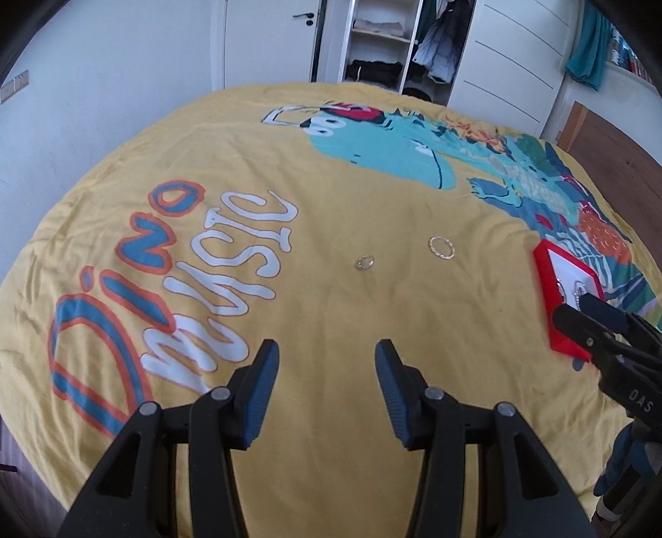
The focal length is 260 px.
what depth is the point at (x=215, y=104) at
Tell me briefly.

0.644 m, roughly.

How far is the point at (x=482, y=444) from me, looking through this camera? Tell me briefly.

About 0.063 m.

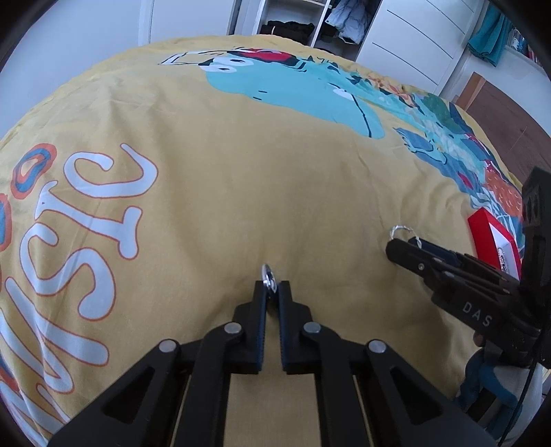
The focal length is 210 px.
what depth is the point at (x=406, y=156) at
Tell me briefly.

0.264 m, roughly.

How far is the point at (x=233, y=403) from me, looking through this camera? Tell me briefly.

About 0.081 m.

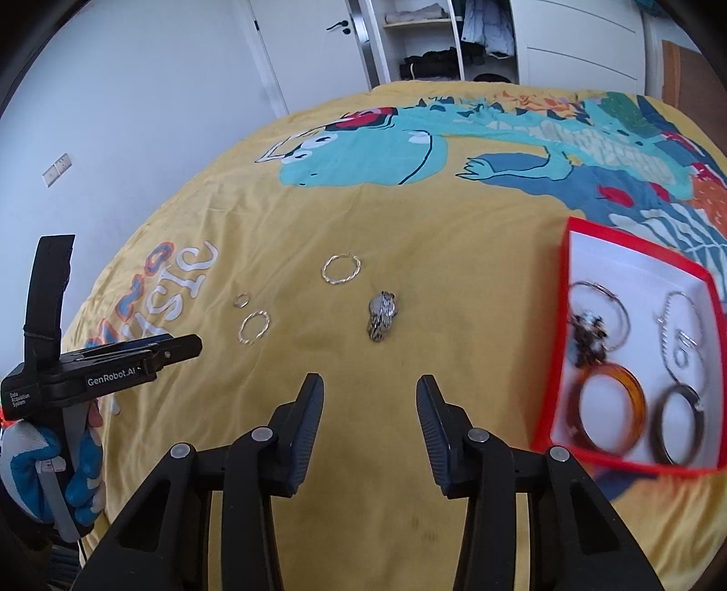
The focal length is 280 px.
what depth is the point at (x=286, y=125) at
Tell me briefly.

0.804 m, roughly.

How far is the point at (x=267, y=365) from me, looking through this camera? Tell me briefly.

About 0.232 m.

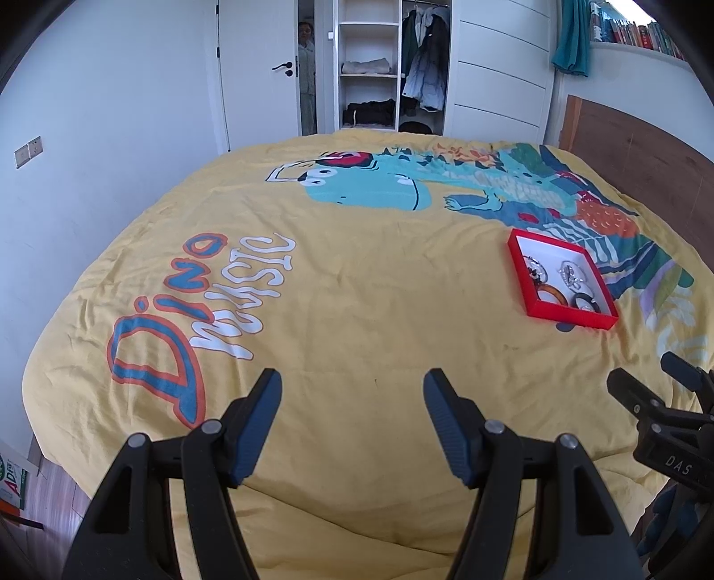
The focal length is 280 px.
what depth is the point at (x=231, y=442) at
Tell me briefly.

0.067 m, roughly.

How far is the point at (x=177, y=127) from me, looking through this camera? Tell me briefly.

About 1.416 m.

